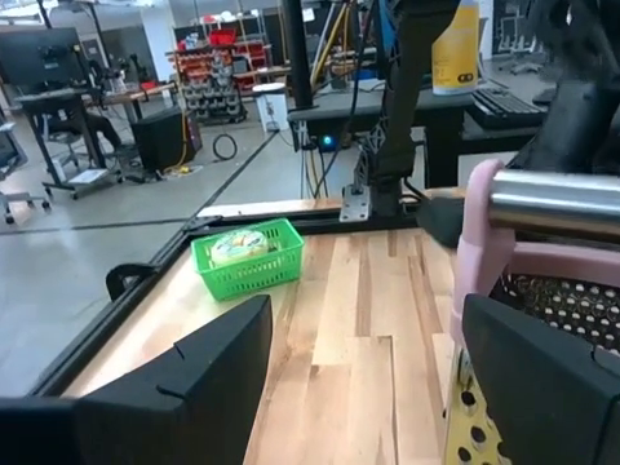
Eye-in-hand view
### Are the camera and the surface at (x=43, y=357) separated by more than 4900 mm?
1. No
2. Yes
1. No

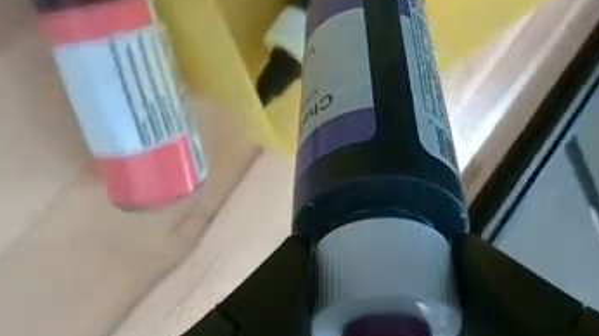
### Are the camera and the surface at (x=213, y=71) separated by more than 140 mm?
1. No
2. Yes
2. Yes

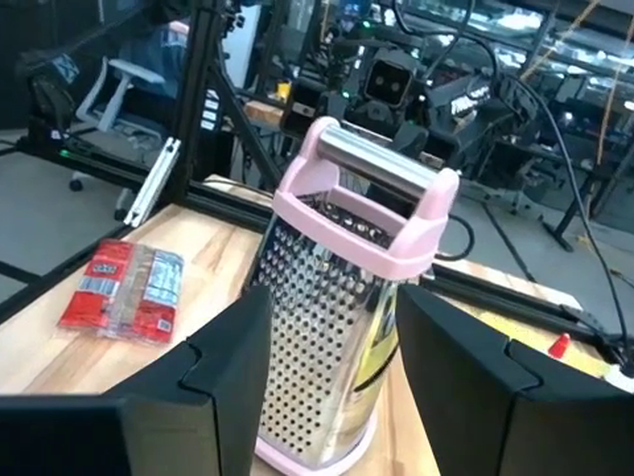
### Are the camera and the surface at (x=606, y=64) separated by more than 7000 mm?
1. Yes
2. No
2. No

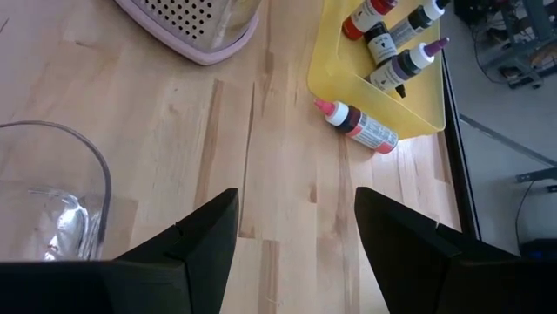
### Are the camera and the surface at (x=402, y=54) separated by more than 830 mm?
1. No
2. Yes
1. No

